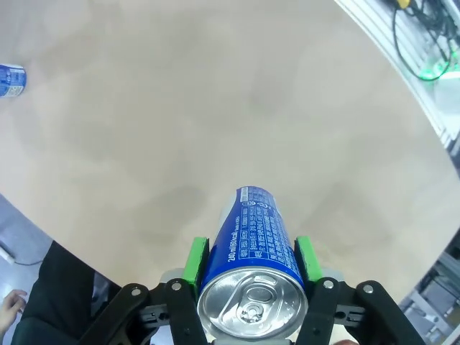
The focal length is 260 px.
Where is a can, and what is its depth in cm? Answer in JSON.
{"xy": [251, 298], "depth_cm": 10.1}
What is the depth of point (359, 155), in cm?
38.8
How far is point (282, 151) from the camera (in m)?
0.374
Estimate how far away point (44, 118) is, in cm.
32.2
